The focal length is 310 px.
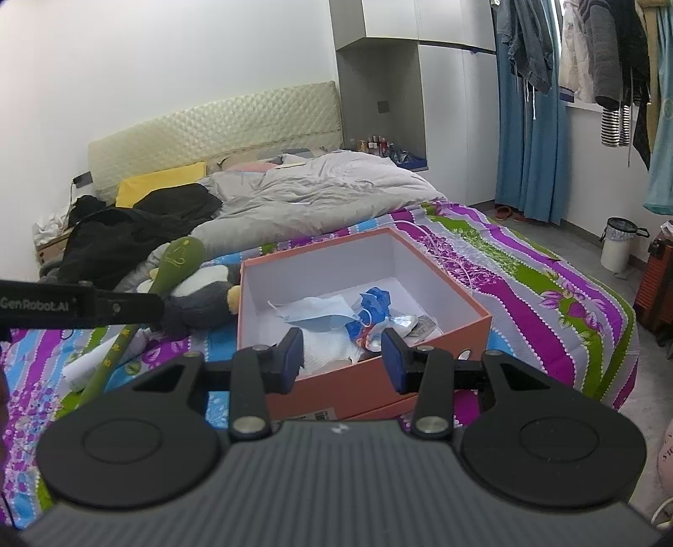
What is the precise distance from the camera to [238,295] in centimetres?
53.2

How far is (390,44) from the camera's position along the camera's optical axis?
1.70 m

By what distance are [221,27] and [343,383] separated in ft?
7.52

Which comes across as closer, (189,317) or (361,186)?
(189,317)

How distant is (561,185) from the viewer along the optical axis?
1808mm

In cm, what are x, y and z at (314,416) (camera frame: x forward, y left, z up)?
(33.3, 3.2, -18.4)

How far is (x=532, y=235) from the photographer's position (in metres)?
1.92

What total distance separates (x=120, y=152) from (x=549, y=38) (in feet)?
8.44

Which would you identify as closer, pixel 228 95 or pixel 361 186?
pixel 361 186

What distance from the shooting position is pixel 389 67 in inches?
77.29

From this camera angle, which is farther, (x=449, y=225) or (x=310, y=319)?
(x=449, y=225)

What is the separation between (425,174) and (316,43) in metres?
1.24

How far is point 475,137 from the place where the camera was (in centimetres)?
203.8

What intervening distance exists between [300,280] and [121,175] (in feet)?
6.11

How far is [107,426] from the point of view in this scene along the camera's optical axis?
4.5 cm

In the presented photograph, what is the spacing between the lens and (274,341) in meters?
0.54

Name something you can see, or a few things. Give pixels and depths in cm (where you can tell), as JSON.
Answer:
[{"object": "grey penguin plush", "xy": [202, 294], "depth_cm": 53.2}, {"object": "orange box", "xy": [445, 336], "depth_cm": 33.4}, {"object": "blue face mask", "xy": [316, 313]}, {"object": "green long-handled massage stick", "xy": [176, 261], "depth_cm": 57.4}]

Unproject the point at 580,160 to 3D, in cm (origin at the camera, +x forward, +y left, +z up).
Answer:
(165.4, -168.0, 69.6)
